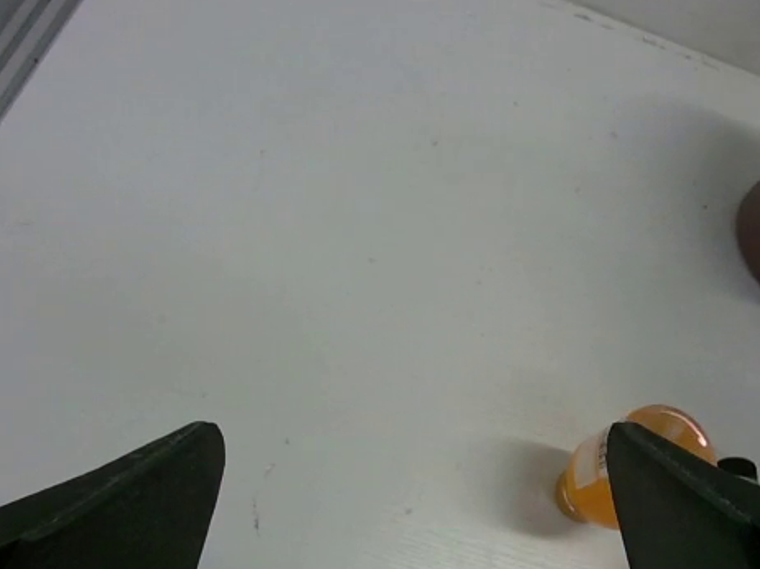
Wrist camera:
(1) After a 3 inches push forward along its pointing axis, is the end effector still shy of the orange bottle at (583,489)?
Solution: yes
(2) Which way should the end effector shift to line up with the orange bottle at (583,489), left or right?
Solution: right
